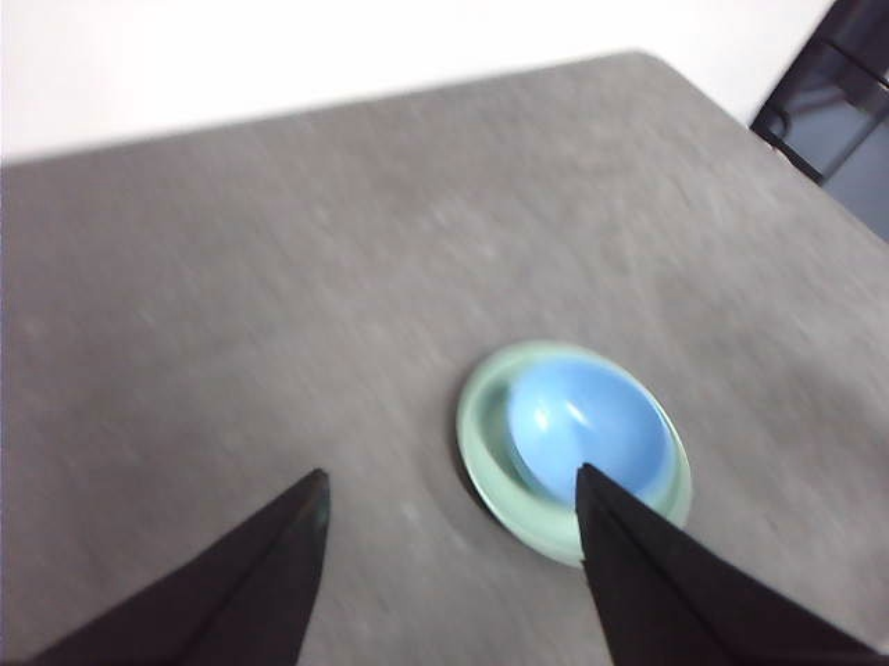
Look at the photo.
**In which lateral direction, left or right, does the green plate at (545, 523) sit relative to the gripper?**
That's right.

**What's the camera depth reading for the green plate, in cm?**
The depth is 50.2 cm.

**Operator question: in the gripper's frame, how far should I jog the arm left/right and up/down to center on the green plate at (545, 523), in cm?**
Shift 7.1 cm to the right and 24.6 cm down.

